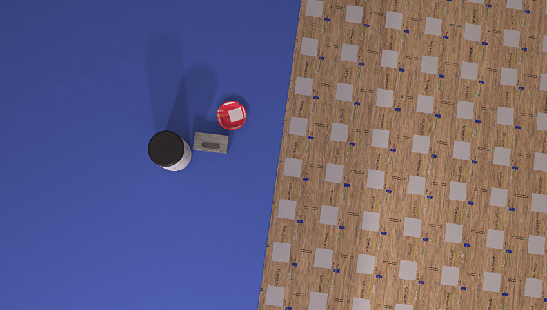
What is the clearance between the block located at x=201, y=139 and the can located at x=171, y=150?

0.007m

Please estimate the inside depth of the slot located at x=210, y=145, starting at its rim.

0.015m

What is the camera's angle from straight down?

7 deg

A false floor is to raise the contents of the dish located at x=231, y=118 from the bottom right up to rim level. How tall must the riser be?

0.008m

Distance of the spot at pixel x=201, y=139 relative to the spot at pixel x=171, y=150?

0.107m

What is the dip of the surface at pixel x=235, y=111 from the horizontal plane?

1 deg

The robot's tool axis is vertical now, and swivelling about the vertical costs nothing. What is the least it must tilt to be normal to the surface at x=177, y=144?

1 deg

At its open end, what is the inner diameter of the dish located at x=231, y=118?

0.062m

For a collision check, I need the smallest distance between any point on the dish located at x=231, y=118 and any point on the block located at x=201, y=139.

0.015m

